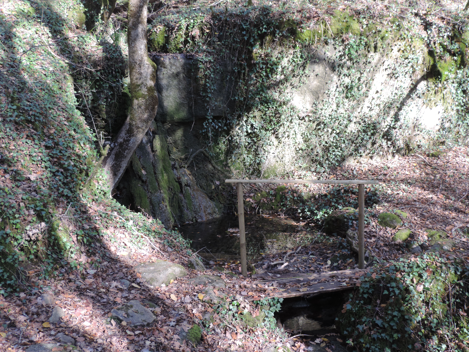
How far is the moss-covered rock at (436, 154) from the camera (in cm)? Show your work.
Opposite edges: (428, 153), (443, 153)
Actual size ≈ 27.6 cm
Apparent size = 443 - 428 = 15 px
Focal length ≈ 540 px
Distance = focal length * actual size / apparent size = 540 * 27.6 / 15 = 993.6 cm
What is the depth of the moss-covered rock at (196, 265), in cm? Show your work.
Opposite edges: (187, 262), (206, 268)
Actual size ≈ 21.7 cm
Apparent size = sqrt((206 - 187)^2 + (268 - 262)^2) = 20 px
Distance = focal length * actual size / apparent size = 540 * 21.7 / 20 = 585.9 cm
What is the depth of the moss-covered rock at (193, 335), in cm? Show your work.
Opposite edges: (199, 326), (187, 339)
Actual size ≈ 13.1 cm
Apparent size = sqrt((199 - 187)^2 + (339 - 326)^2) = 18 px
Distance = focal length * actual size / apparent size = 540 * 13.1 / 18 = 393.0 cm
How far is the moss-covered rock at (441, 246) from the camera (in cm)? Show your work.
Opposite edges: (425, 250), (451, 248)
Actual size ≈ 29.2 cm
Apparent size = sqrt((451 - 425)^2 + (250 - 248)^2) = 26 px
Distance = focal length * actual size / apparent size = 540 * 29.2 / 26 = 606.5 cm
